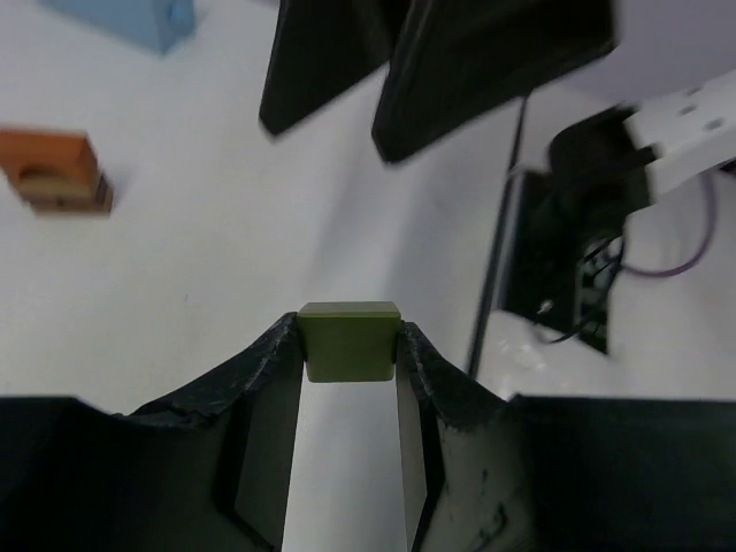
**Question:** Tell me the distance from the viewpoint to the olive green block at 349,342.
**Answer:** 13.1 cm

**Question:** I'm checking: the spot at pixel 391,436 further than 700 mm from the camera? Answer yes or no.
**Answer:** no

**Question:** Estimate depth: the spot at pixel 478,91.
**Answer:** 13.3 cm

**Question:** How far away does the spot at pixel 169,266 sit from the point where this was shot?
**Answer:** 38.9 cm

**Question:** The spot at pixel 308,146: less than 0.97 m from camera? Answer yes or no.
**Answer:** yes

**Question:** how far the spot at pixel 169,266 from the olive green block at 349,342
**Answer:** 30.9 cm

